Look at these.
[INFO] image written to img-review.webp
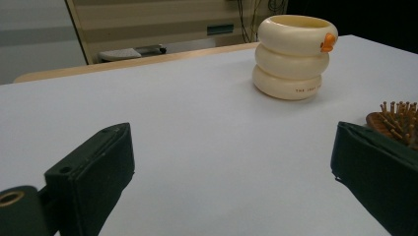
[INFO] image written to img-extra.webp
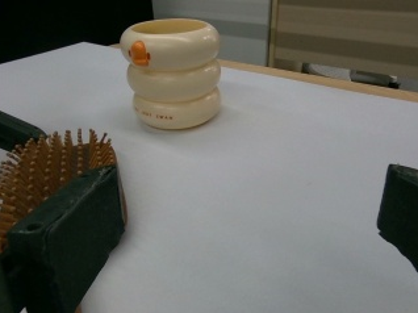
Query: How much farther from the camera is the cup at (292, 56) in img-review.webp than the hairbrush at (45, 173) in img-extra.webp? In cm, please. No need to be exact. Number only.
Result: 6
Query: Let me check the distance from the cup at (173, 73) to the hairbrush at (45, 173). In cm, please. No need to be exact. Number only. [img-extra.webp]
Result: 14
